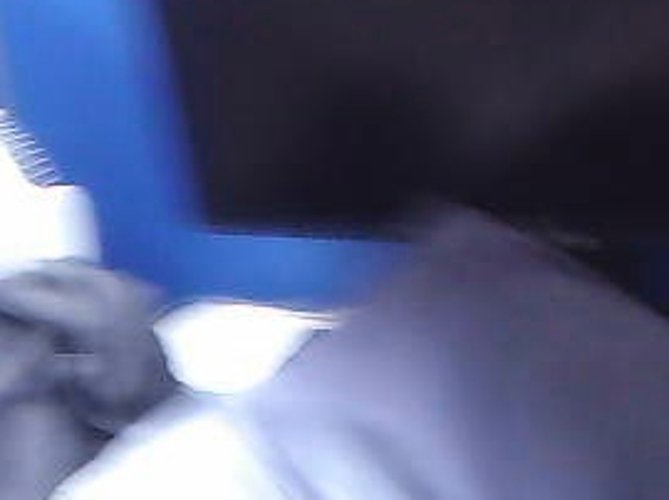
depth of the point at (8, 318)
Give it in m. 0.700
Could you estimate how far the point at (306, 471) is from the camera (m)? 0.557
How far are the point at (318, 459) and the point at (306, 471) from each other (m)? 0.009
Farther one, the point at (318, 459) or the point at (107, 236)? point at (107, 236)
Say the depth of the point at (620, 75). Give it in m. 0.668
What's the distance from my viewpoint to the point at (608, 246) (m)? 0.733
